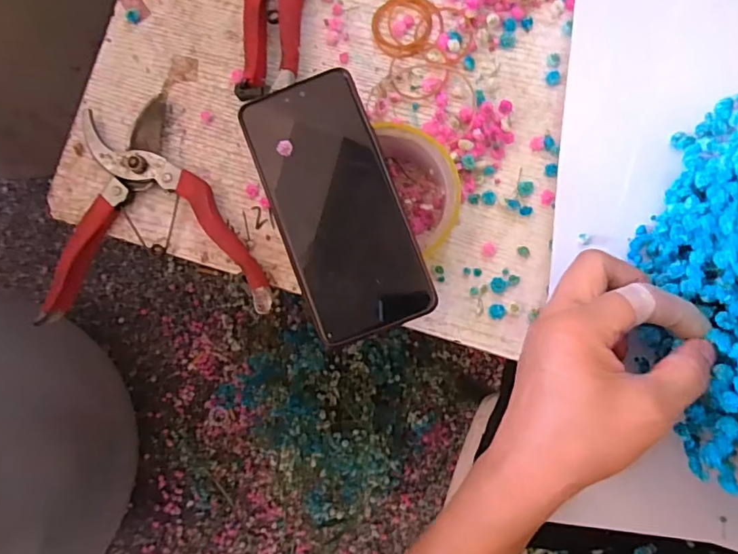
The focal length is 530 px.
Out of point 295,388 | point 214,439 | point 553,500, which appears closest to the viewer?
point 553,500

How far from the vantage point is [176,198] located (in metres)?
0.383

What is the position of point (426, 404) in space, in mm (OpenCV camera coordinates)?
(101, 224, 925)

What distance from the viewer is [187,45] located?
0.401 metres

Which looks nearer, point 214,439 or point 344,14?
point 344,14

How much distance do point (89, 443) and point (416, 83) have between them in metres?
0.596

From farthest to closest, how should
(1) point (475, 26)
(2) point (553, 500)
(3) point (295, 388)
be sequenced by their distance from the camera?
(3) point (295, 388), (1) point (475, 26), (2) point (553, 500)

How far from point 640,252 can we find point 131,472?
2.751 ft

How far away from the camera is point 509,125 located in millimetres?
371

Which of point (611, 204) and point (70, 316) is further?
point (70, 316)

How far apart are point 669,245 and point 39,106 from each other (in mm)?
822

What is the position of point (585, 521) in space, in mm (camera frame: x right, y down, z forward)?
(142, 161, 347)

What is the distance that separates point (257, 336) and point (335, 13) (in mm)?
683

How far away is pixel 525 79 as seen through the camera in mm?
385

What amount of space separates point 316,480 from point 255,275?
59.3 cm

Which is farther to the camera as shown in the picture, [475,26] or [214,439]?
[214,439]

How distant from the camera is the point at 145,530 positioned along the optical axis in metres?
0.980

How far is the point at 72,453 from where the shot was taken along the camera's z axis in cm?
61.7

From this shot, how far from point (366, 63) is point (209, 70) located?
0.120m

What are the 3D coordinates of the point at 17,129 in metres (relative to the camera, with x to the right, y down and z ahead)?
(-0.521, -0.218, 0.774)

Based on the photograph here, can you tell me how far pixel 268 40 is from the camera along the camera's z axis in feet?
1.305

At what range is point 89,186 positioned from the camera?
1.292ft

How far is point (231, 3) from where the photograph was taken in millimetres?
403
